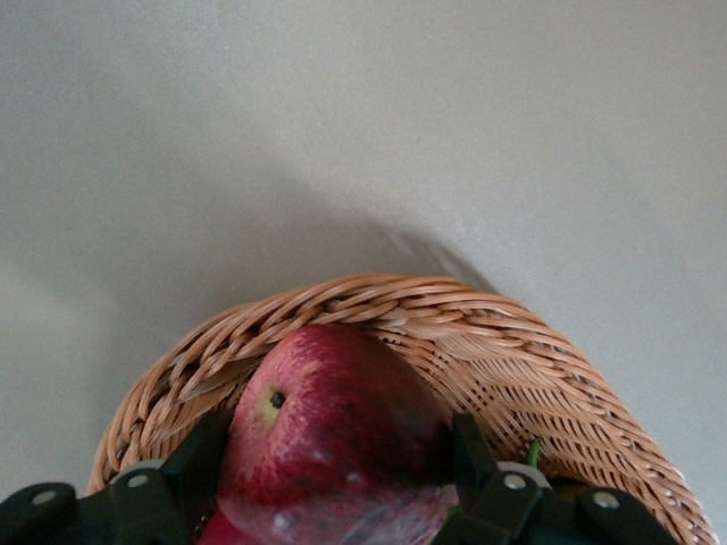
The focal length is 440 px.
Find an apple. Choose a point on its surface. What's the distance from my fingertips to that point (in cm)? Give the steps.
Where the fingertips would meet: pixel (339, 443), depth: about 16.4 cm
Apple: pixel (331, 444), depth: about 12.0 cm
Ahead = object depth - fingertip depth = 12.0 - 16.4 = -4.4 cm
Right of the fingertips: about 0.1 cm
Down from the fingertips: about -1.7 cm
Total distance = sqrt(ahead^2 + right^2 + down^2) = sqrt((-4.4)^2 + 0.1^2 + (-1.7)^2) = 4.7 cm
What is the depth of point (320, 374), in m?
0.131
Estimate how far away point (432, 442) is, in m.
0.134
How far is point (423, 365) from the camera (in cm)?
23.6
